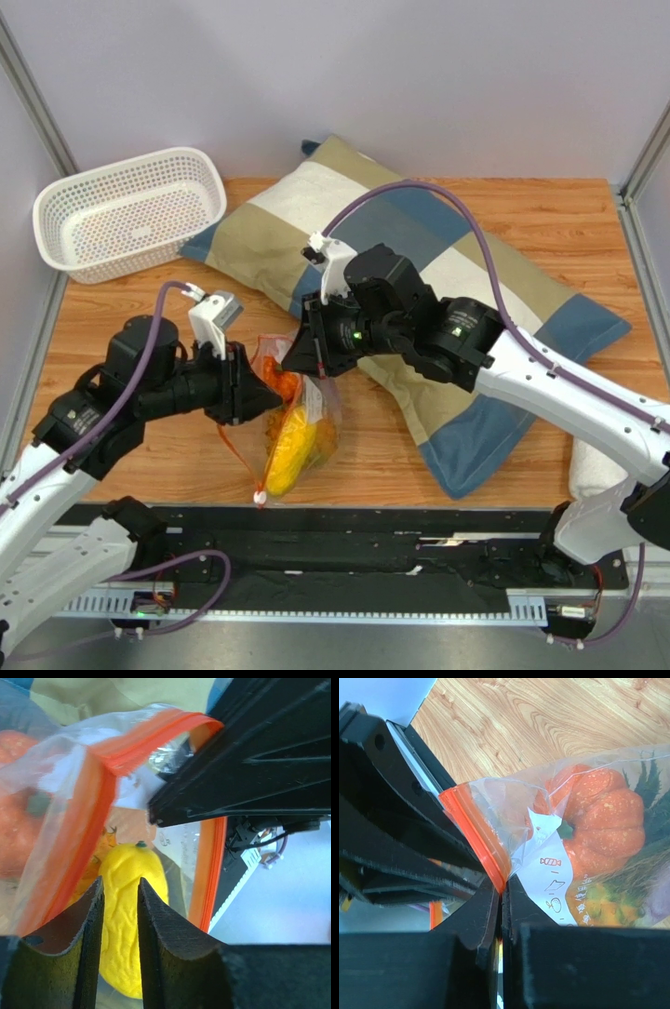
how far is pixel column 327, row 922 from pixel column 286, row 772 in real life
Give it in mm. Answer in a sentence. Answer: As the crow flies, pixel column 286, row 772 to pixel column 327, row 922 is 740 millimetres.
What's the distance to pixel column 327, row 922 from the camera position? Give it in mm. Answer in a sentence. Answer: From the lens, pixel column 327, row 922 is about 740 millimetres away.
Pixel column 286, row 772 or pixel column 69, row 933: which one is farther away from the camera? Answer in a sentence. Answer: For pixel column 286, row 772 versus pixel column 69, row 933, the deeper object is pixel column 286, row 772.
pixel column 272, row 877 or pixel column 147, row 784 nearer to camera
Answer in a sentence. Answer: Between pixel column 272, row 877 and pixel column 147, row 784, the one that comes first in depth is pixel column 147, row 784.
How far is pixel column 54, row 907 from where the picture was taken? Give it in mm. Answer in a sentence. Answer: Judging by eye, pixel column 54, row 907 is 115 millimetres from the camera.
